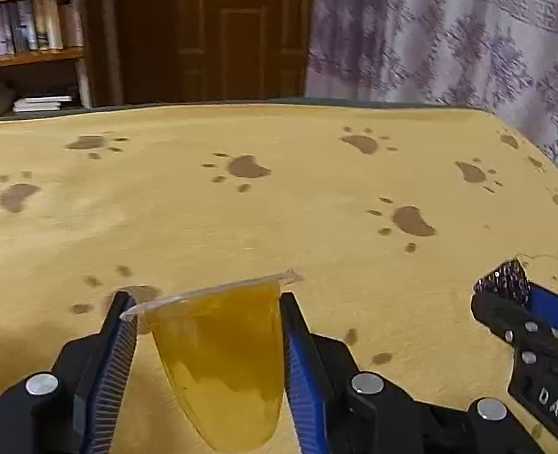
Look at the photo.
(1) camera to the spot at pixel <191, 31> distance pls
Solution: That's 155.7 cm.
(2) Please determine whether the spot at pixel <307, 149> is closer to the camera than the spot at pixel <131, 173>. True or false?
Solution: False
(3) Let me know the depth of the spot at pixel <531, 9>.
Solution: It's roughly 54.8 cm from the lens.
